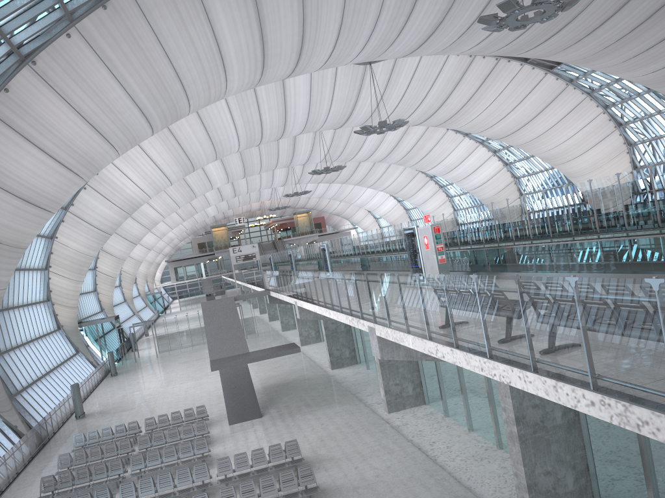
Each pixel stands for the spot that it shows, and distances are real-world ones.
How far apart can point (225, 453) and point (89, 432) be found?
708cm

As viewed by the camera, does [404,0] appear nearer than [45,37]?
No

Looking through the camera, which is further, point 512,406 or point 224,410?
point 224,410

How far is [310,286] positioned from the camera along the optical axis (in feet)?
59.5

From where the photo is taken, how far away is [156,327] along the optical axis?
4866cm

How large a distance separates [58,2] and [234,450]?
1646 cm

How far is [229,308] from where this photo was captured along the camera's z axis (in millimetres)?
28432

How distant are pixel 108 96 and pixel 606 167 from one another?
146 ft

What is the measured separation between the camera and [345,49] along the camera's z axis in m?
30.1

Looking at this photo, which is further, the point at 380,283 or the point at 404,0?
the point at 404,0

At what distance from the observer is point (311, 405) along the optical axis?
25.1m

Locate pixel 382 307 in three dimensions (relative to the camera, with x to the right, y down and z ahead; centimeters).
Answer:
(97, 113, 1106)

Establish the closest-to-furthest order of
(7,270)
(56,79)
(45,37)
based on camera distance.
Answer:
(45,37) < (56,79) < (7,270)

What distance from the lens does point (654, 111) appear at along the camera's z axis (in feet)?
148

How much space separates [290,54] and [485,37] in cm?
1172

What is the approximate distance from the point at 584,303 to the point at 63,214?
40.0 metres

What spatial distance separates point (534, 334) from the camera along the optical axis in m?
6.01

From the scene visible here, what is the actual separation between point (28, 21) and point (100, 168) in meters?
10.7

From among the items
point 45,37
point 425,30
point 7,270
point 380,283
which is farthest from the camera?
point 425,30

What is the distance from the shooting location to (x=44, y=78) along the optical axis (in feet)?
70.6

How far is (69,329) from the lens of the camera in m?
43.2

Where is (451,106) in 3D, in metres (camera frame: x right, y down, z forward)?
(9.99, -12.02, 48.55)

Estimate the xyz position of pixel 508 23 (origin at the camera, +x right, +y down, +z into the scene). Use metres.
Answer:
(7.04, -9.01, 22.99)
